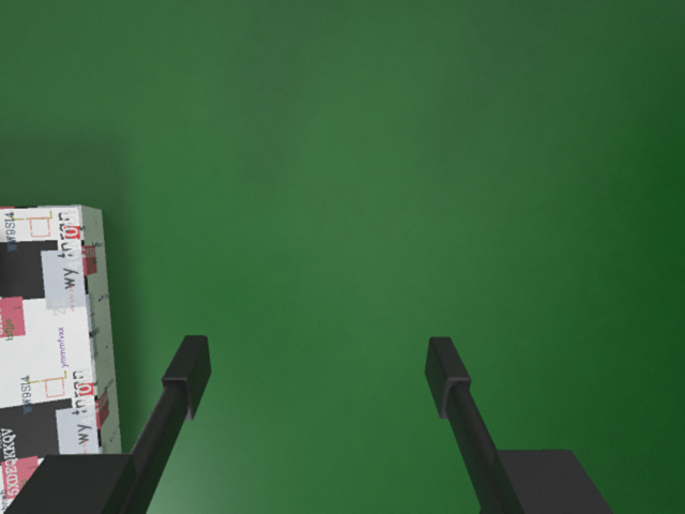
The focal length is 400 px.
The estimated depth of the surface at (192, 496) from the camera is 17 centimeters.
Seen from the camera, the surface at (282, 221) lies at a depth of 18 centimeters.
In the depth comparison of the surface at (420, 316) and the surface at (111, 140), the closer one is the surface at (111, 140).
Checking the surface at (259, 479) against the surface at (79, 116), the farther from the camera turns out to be the surface at (259, 479).
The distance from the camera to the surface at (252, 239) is 17 centimeters.
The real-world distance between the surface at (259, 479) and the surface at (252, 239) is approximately 11 centimeters.
